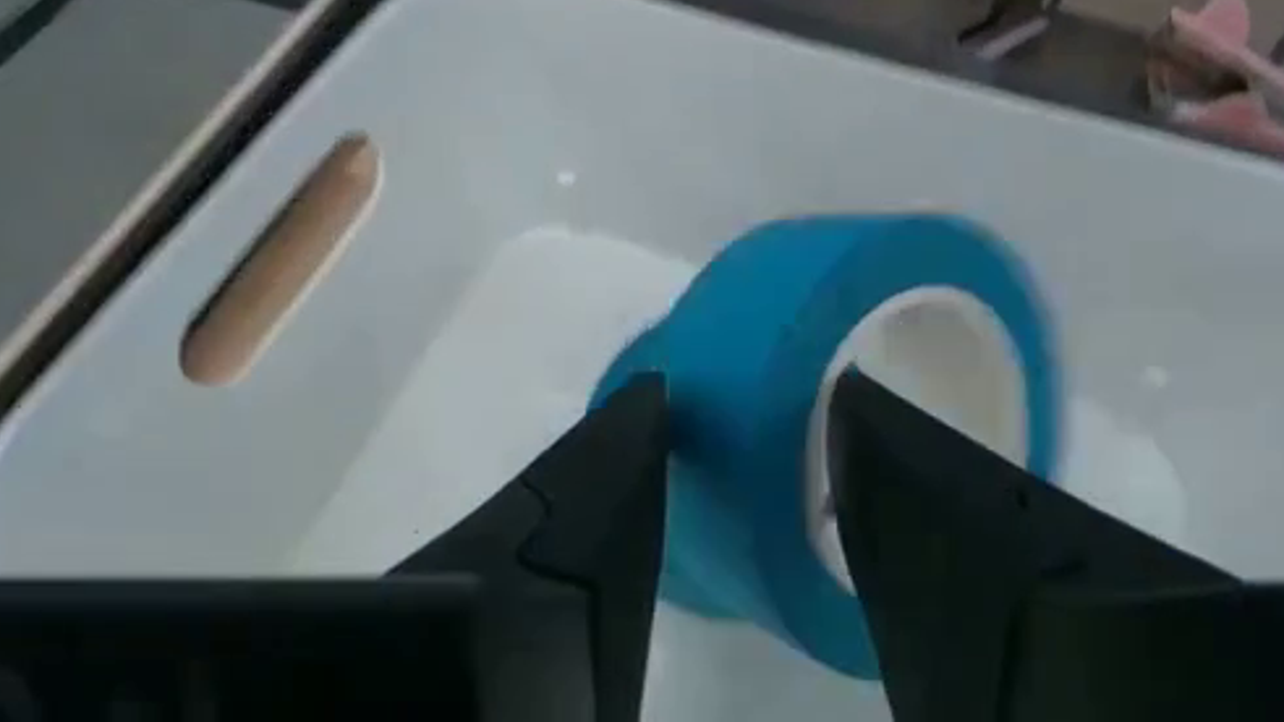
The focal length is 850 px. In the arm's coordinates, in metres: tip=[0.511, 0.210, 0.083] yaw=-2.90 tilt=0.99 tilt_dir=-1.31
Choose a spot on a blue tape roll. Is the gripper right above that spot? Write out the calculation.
Blue tape roll: pixel (746, 304)
Where the gripper would land: (753, 407)
Offset right in the image ≈ -0.001 m
Offset up in the image ≈ 0.006 m
Image right, in the arm's axes = (cos(yaw), sin(yaw)) = (cos(-2.90), sin(-2.90)) = (-0.971, -0.239)
Image up, in the arm's axes = (-sin(yaw), cos(yaw)) = (0.239, -0.971)
Move = offset right · image right + offset up · image up = -0.001 · (-0.971, -0.239) + 0.006 · (0.239, -0.971) = (0.002, -0.006) m
Target = tip + move = (0.511, 0.210) + (0.002, -0.006) = (0.513, 0.204) m
Length of the move = √(0.002² + (-0.006)²) = 0.006 m
Lined up (within 0.02 m)? 0.006 < 0.02, so yes
